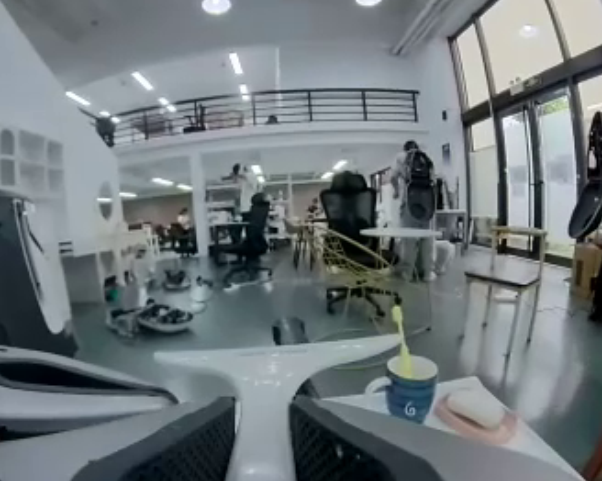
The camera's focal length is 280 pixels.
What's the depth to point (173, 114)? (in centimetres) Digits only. 508.2
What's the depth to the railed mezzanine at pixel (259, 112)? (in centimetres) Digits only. 523.9
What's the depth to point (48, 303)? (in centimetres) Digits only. 108.8
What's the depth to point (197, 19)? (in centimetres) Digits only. 403.4
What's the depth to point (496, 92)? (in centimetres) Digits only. 362.6
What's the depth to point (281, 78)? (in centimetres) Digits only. 514.6
